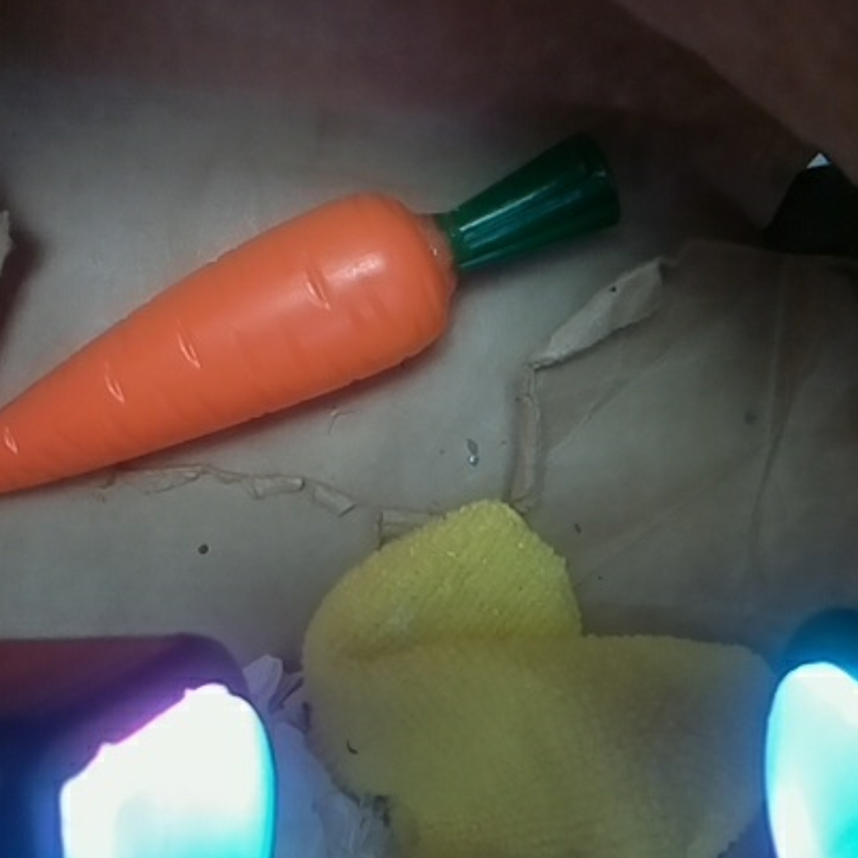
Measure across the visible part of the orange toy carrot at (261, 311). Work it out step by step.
Physical size ~ 2.7 cm
Opposite edges: (235, 250), (299, 401)
Size in the image = sqrt((299 - 235)**2 + (401 - 250)**2) = 164 px
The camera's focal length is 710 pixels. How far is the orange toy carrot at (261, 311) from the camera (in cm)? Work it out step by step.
Distance = focal length * physical size / size in the image = 710 * 2.7 / 164 = 11.7 cm
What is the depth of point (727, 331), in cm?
13.9
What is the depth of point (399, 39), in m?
0.117
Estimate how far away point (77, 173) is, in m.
0.127
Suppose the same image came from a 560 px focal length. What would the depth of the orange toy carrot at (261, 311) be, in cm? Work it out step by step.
Distance = focal length * physical size / size in the image = 560 * 2.7 / 164 = 9.2 cm
